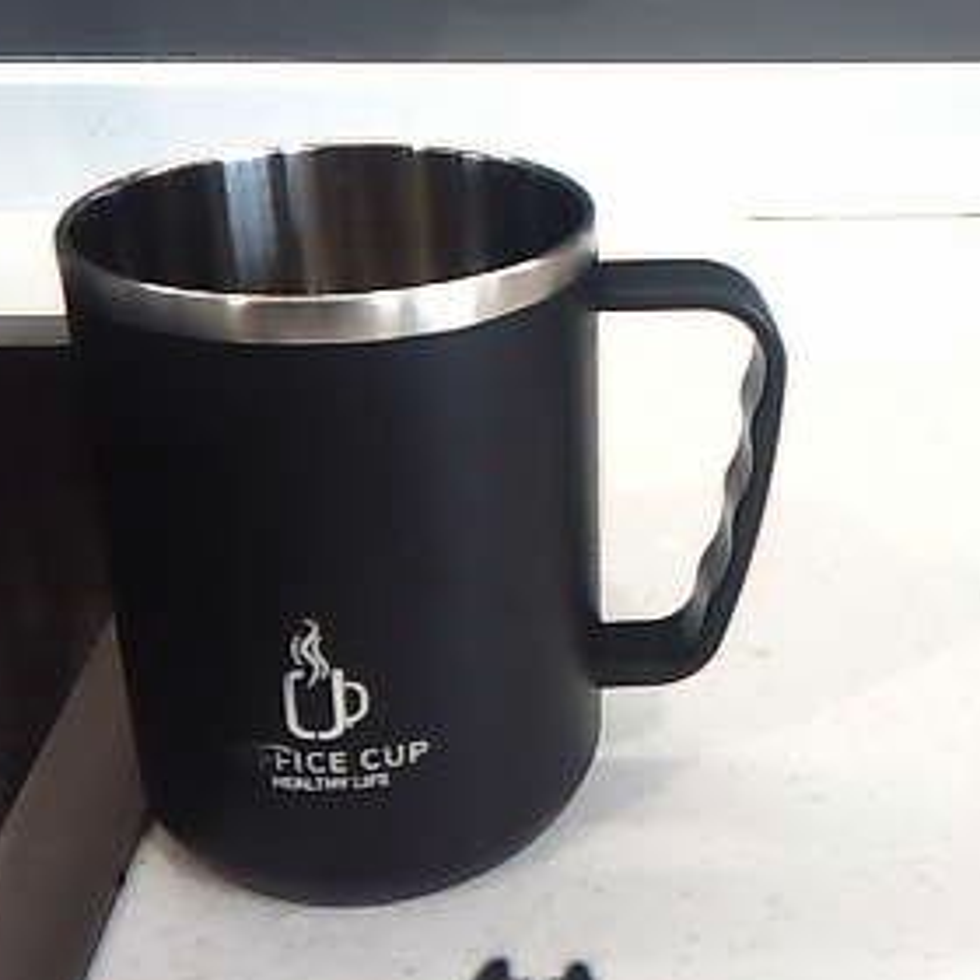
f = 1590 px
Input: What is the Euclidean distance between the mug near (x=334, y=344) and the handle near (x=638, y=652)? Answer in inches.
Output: 3.7 in.
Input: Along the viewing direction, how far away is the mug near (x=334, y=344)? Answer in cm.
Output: 22.0 cm.
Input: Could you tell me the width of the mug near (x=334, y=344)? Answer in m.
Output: 0.107 m.
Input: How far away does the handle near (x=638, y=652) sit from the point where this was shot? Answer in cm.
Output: 28.5 cm.
